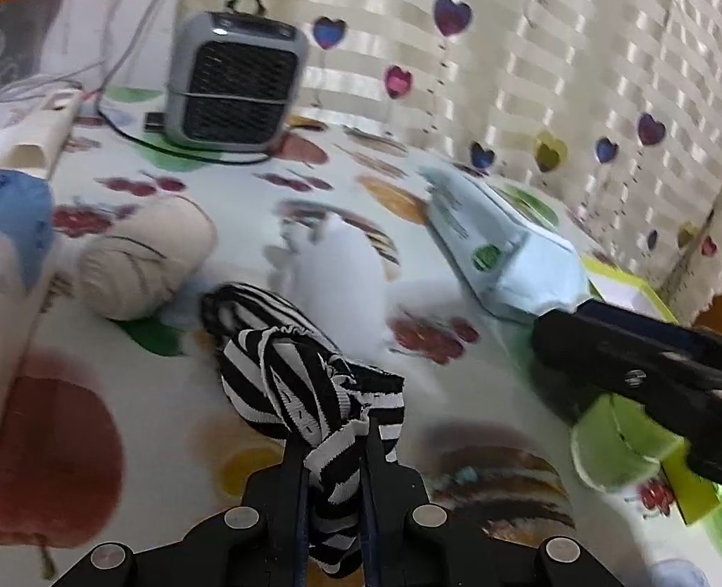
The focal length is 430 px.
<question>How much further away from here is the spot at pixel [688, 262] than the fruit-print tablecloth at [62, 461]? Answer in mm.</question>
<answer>723 mm</answer>
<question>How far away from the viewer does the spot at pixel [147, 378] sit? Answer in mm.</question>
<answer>179 mm</answer>
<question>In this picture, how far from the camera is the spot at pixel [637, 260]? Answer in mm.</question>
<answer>840 mm</answer>
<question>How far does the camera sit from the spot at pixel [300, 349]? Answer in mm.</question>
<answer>128 mm</answer>
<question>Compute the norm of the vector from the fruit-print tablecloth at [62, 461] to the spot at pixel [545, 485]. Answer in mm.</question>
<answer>238 mm</answer>
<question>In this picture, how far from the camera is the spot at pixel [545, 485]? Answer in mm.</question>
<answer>210 mm</answer>
